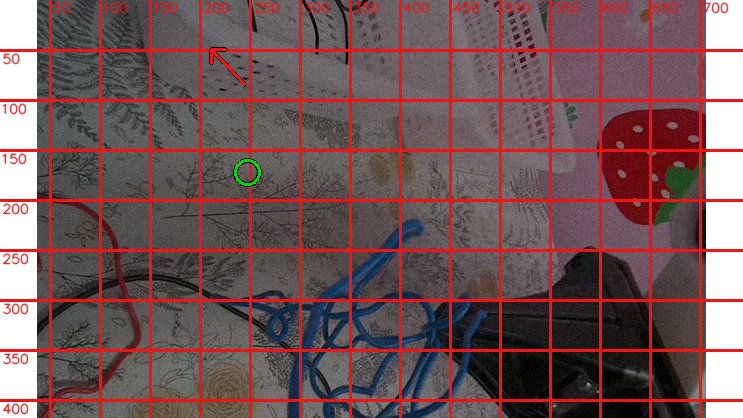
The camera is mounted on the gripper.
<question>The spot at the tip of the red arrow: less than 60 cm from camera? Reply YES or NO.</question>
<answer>YES.</answer>
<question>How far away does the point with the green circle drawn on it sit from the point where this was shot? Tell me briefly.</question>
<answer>It's 33.9 cm away.</answer>
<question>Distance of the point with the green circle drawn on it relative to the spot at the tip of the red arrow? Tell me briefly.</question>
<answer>Best guess: 10.1 cm.</answer>
